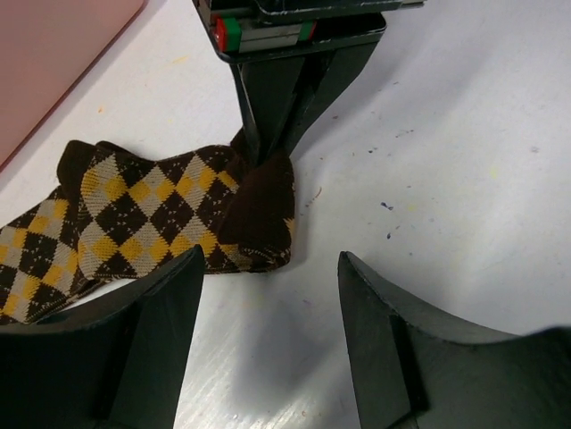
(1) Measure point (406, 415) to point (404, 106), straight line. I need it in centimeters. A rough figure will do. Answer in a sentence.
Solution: The distance separating point (406, 415) and point (404, 106) is roughly 17 cm.
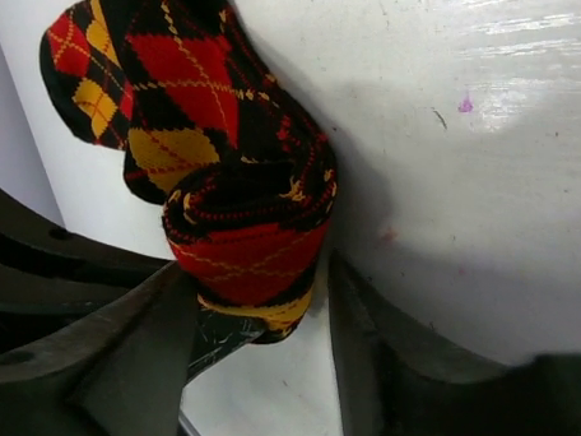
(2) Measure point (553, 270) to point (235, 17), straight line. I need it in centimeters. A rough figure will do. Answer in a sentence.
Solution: The distance separating point (553, 270) and point (235, 17) is roughly 11 cm.
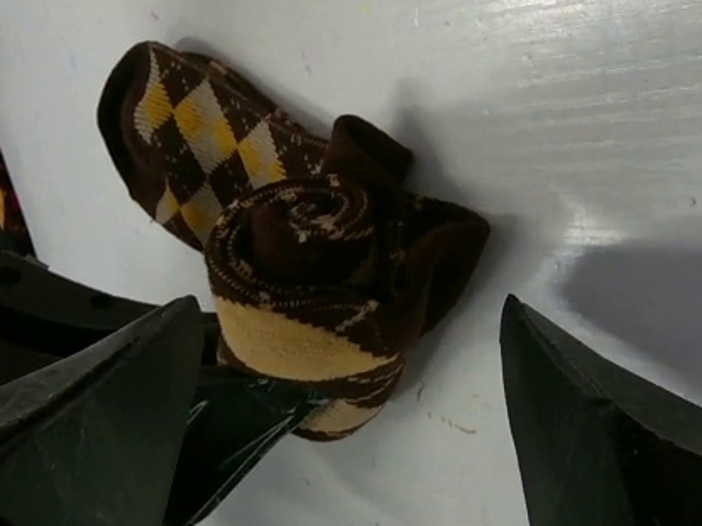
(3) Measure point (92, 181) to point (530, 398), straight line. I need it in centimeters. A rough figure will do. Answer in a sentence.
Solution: The distance separating point (92, 181) and point (530, 398) is roughly 32 cm.
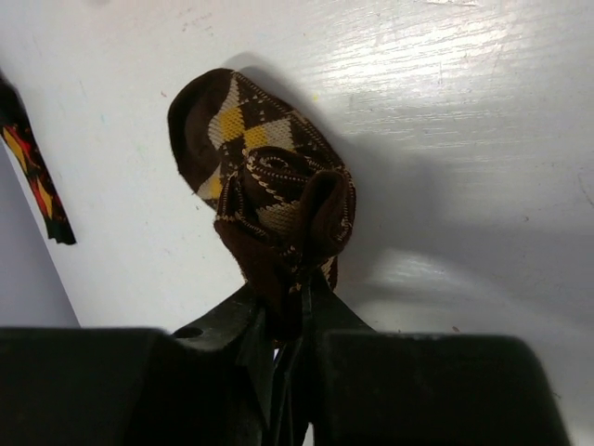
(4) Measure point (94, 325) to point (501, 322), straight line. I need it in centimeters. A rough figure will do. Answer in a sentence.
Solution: The distance separating point (94, 325) and point (501, 322) is roughly 62 cm.
